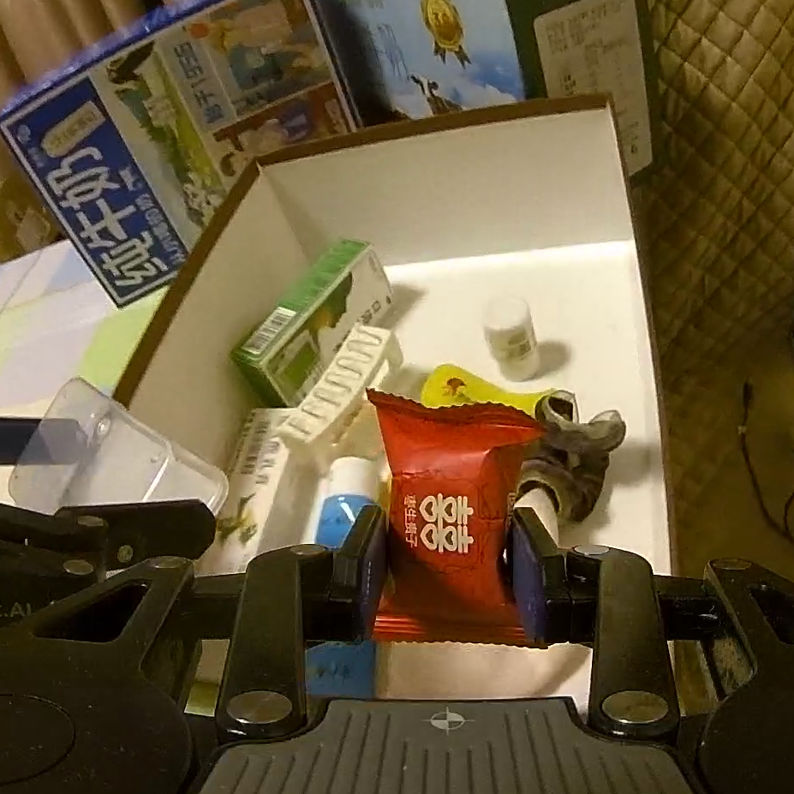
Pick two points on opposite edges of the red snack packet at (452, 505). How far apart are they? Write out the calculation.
Real size ≈ 5.2 cm
Opposite edges: (449, 640), (455, 406)
Size in pixels = √((455 − 449)² + (640 − 406)²) = 234 px
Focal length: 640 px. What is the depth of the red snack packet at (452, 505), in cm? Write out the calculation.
Depth = focal length × real size ÷ size in pixels = 640 × 5.2 ÷ 234 = 14.2 cm
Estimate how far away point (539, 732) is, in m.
0.055
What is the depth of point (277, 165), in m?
0.421
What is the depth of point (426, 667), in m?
0.269
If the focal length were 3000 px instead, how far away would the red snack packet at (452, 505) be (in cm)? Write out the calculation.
Depth = focal length × real size ÷ size in pixels = 3000 × 5.2 ÷ 234 = 66.7 cm
